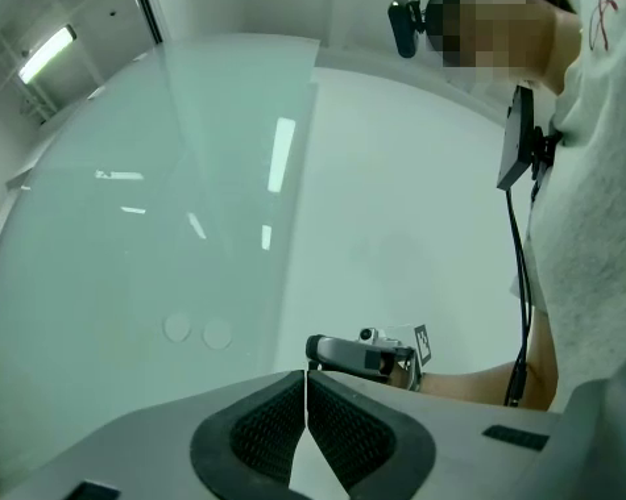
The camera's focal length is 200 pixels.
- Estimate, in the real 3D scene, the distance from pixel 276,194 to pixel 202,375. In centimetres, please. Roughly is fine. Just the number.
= 52
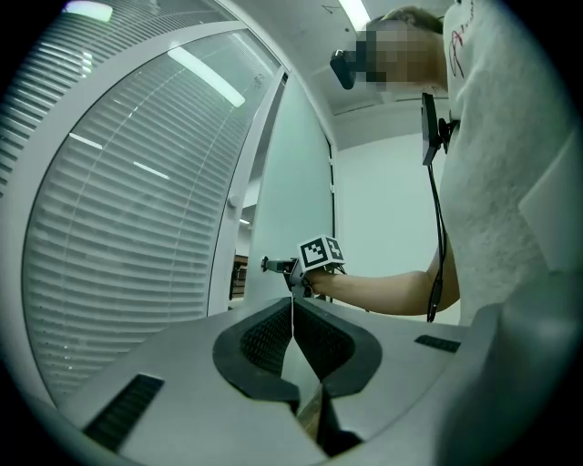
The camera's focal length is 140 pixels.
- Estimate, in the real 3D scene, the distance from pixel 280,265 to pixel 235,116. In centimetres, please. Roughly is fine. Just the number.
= 49
